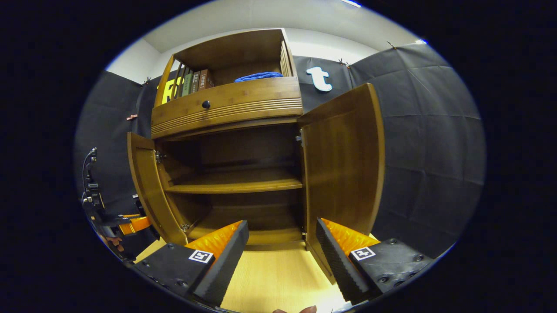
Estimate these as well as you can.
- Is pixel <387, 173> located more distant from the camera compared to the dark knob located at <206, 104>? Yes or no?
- yes
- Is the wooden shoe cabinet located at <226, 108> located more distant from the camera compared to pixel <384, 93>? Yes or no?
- no
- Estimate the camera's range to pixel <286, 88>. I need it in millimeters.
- 361 mm
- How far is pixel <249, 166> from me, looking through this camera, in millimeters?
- 783 mm
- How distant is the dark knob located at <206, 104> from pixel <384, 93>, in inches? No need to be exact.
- 43 in
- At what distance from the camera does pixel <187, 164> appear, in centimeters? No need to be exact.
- 61 cm
